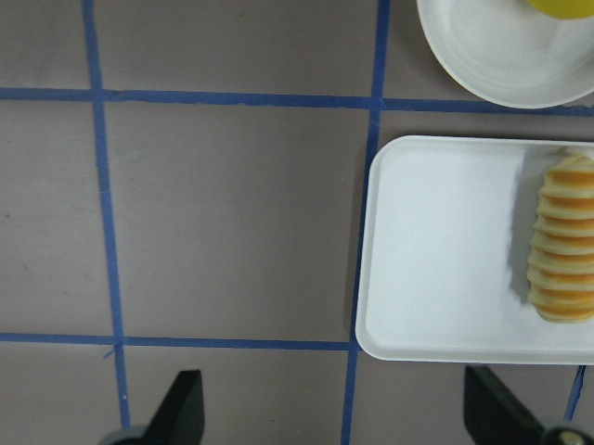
Checking the point at (525, 147) against the point at (504, 370), the one with less depth is the point at (525, 147).
Going straight from the point at (81, 181) to the point at (316, 379) covers 28.9 cm.
Depth comparison of the point at (81, 181) and the point at (316, 379): the farther is the point at (316, 379).
The point at (525, 147) and the point at (504, 370) are 22.2 cm apart.
The point at (44, 290) lies at roughly 40.4 cm from the camera.
In camera coordinates, the point at (247, 187) has a depth of 37.1 cm.
The 3D distance between the point at (165, 235) and the point at (44, 290) comes to 13.2 cm.
The camera is separated from the point at (165, 235) by 38.5 cm.
